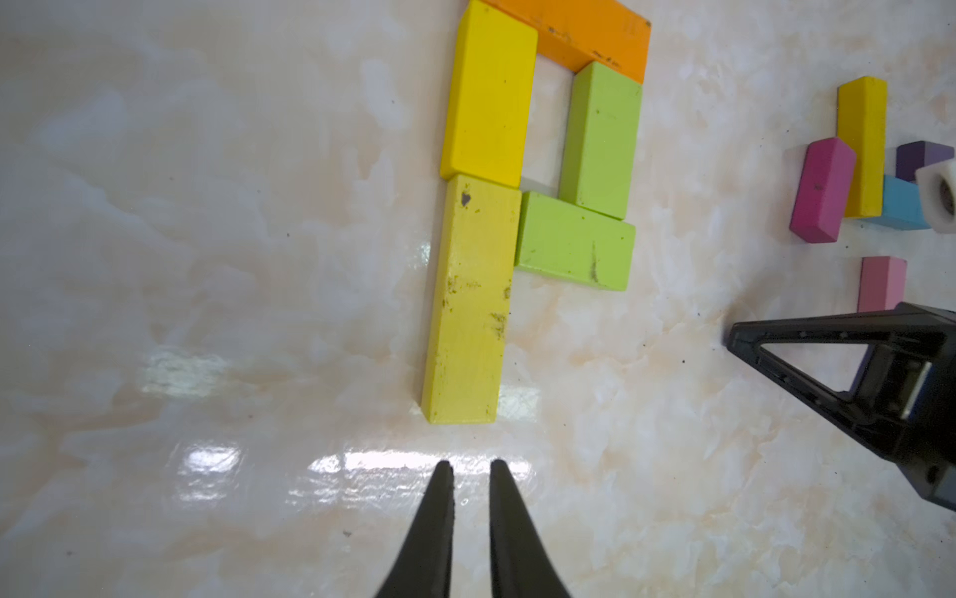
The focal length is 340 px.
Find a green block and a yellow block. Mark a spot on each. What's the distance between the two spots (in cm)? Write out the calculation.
Green block: pixel (575, 245), depth ≈ 14.6 cm
Yellow block: pixel (489, 102), depth ≈ 12.7 cm
Offset across the image ≈ 6.2 cm
Depth offset = 14.6 - 12.7 = 1.9 cm
Distance = sqrt(offset across the image^2 + depth offset^2) = sqrt(6.2^2 + 1.9^2) = 6.5 cm
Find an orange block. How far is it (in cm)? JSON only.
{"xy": [585, 30], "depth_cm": 14.3}
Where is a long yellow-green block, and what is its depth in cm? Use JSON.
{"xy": [861, 104], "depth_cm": 23.5}
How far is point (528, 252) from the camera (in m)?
0.137
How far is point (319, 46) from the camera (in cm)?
11.8
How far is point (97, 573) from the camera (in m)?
0.104
